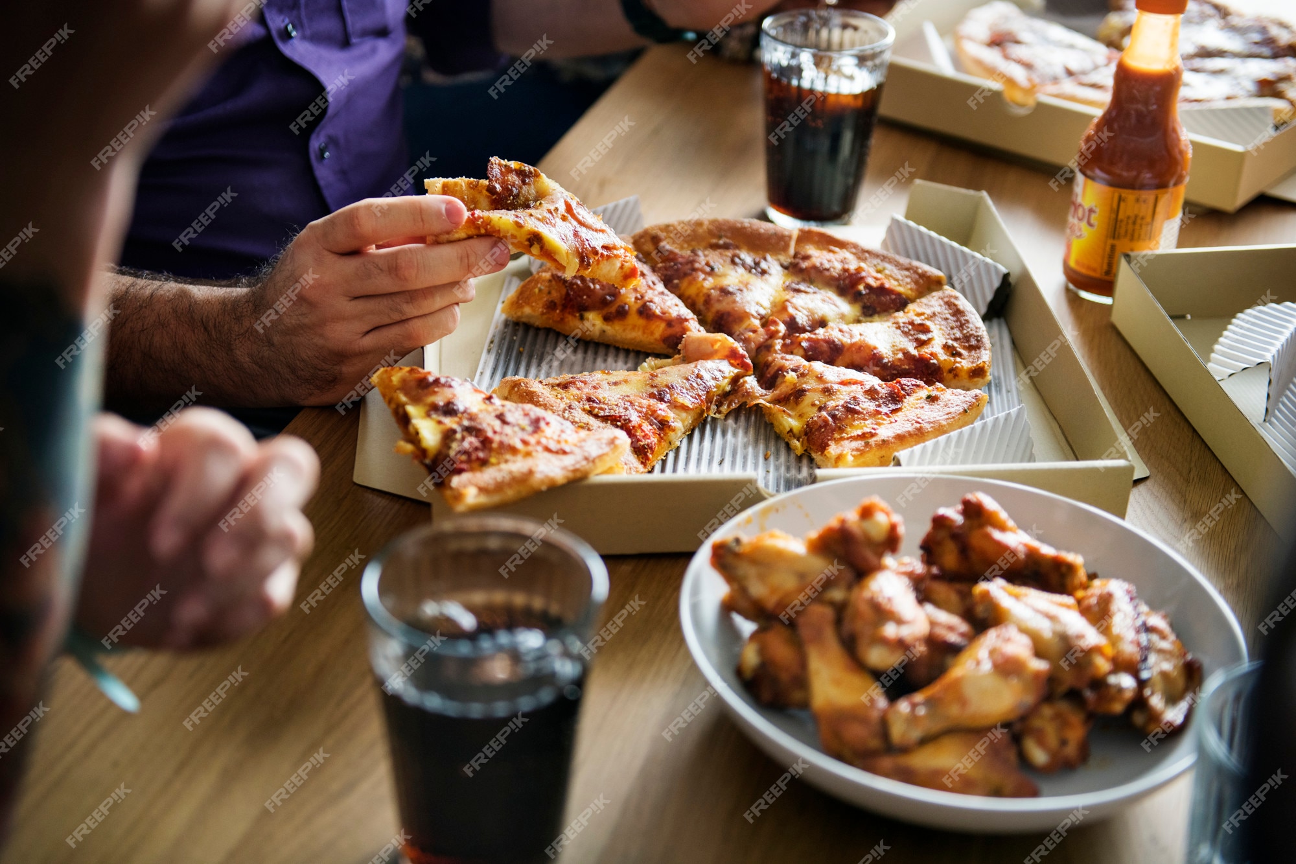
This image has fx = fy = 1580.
- Quick question, how long is the pile of chicken wings? Roughly is fine. Tell me briefly.
- close to 0.18 metres
- how wide would u say the clear drinking glass seen at <820, 111> is
Roughly is fine. Tell me briefly.
- Around 0.07 metres across.
- Could you estimate how far the pile of chicken wings is from the camera? Roughly is fine. Tell me briefly.
- Roughly 0.60 metres.
- How much does the clear drinking glass seen at <820, 111> measure along its longest side? Roughly is fine. Tell me briefly.
- I'd put the clear drinking glass seen at <820, 111> at 0.14 metres.
- How far is the clear drinking glass seen at <820, 111> from me, looking through this camera? Roughly is fine. Tell me briefly.
- That's 1.02 metres.
- How far do you reckon the clear drinking glass seen at <820, 111> is from the pile of chicken wings seen at <948, 645>? Roughly is fine. Tell me briefly.
- About 0.51 metres.
